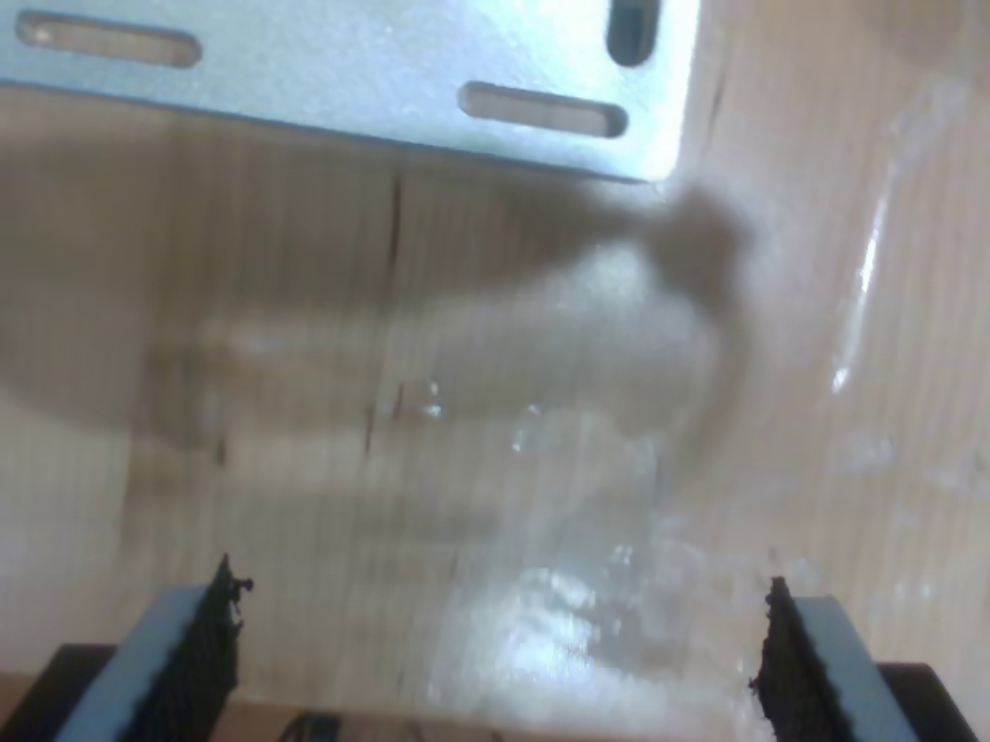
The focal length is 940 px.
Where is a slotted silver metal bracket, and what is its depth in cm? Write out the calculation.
Location: (372, 79)
Edge pixels: (65, 91), (687, 91)
Size in pixels = 687 - 65 = 622 px
True size ≈ 11.0 cm
Distance from the camera = focal length × true size / size in pixels = 940 × 11.0 / 622 = 16.6 cm
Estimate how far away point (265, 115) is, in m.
0.168
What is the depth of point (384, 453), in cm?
18.3
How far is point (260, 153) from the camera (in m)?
0.173
